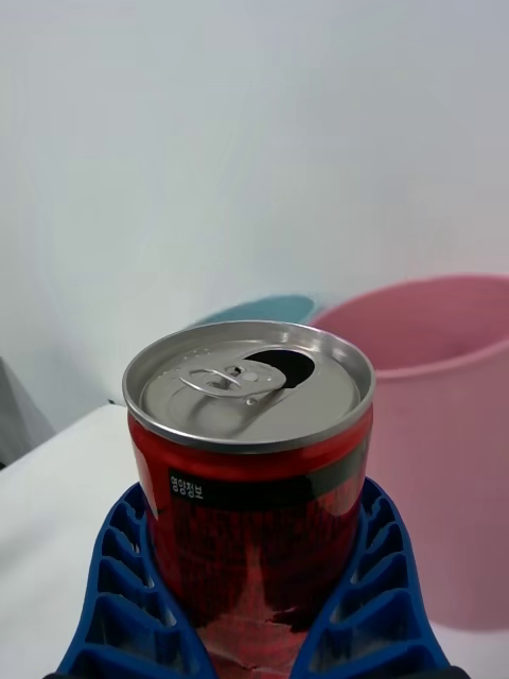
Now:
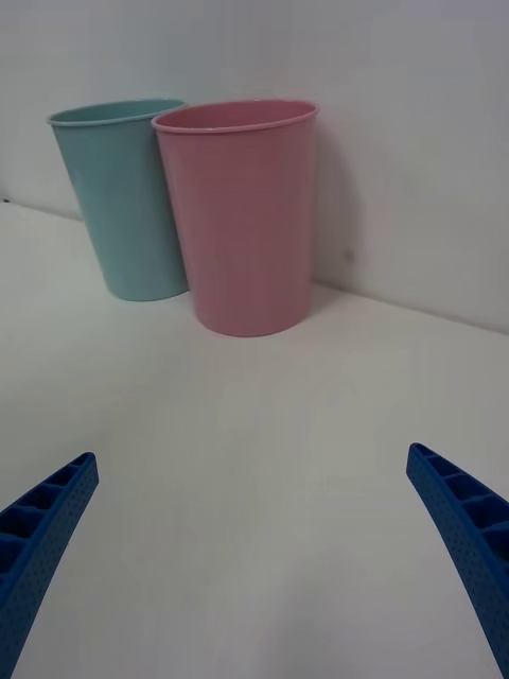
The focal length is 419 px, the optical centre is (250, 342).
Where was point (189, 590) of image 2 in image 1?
out of view
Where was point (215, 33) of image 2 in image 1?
[345, 225]
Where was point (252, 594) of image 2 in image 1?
out of view
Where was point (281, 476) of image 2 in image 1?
out of view
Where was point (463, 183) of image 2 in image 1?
out of view
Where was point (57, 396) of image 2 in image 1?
out of view
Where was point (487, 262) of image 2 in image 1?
out of view
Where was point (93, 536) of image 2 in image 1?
out of view
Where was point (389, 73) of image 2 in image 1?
out of view
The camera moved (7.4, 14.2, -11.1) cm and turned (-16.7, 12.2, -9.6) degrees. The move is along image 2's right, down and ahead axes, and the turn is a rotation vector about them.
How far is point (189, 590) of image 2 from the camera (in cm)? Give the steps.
Match in image 1: out of view, so can't triangulate
Depth by eye ~ 26.6 cm
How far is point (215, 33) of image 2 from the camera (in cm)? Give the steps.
Match in image 1: (345, 225)
Lens distortion: too large to triangulate
Depth by eye ~ 46.5 cm
